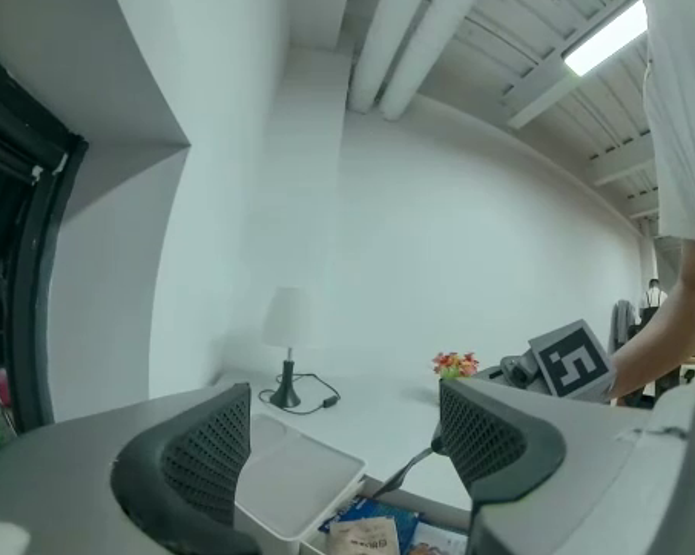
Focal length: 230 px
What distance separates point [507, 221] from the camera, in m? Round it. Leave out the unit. 1.5
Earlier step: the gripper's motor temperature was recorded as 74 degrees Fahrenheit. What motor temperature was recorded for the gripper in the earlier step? 74 degrees Fahrenheit
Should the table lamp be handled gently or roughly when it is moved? Gently
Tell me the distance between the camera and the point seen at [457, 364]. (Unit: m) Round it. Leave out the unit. 0.8
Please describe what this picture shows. A gripper is positioned before a white table holding a lamp, colourful flowers and an open container of packets, while a person's arm and another device with a square black-and-white marker appear at the right.
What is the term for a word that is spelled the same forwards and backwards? Such a word is called a palindrome.
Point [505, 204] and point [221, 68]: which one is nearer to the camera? point [221, 68]
